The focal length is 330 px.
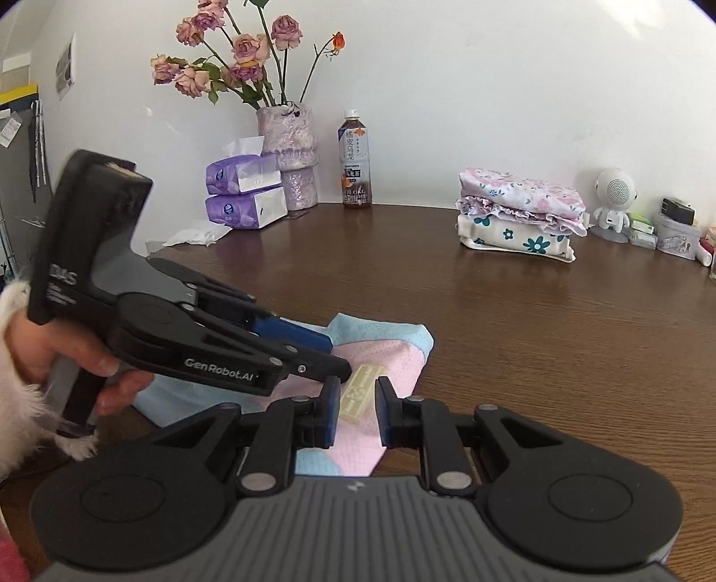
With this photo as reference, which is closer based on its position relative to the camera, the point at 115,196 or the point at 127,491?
the point at 127,491

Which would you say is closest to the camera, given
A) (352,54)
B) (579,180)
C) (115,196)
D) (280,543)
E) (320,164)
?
(280,543)

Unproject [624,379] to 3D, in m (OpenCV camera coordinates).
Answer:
(0.219, 0.063, 0.204)

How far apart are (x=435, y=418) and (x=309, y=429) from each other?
3.6 centimetres

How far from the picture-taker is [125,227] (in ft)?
0.509

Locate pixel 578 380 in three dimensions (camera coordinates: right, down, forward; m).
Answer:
(0.173, 0.060, 0.215)

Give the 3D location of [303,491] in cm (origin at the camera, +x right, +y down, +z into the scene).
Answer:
(-1.0, 3.5, 5.4)

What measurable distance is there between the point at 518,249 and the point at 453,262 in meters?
0.100

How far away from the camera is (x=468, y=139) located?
58.5cm

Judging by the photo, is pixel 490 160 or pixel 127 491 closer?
pixel 127 491

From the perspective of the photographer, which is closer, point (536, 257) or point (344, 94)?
point (536, 257)

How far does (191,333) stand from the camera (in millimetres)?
142

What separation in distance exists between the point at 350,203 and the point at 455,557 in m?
0.704

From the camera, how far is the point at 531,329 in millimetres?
280

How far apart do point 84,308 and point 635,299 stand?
0.500 metres

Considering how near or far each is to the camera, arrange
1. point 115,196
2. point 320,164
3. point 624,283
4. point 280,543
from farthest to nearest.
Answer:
1. point 320,164
2. point 624,283
3. point 115,196
4. point 280,543

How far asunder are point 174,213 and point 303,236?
0.817 m

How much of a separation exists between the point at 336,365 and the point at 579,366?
0.648ft

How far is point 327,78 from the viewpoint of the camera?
62.2 cm

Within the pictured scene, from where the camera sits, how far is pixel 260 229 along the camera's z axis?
0.620 metres

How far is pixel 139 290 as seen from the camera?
0.475 ft

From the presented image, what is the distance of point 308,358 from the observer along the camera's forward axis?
0.643ft

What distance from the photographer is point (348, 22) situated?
1.760 feet
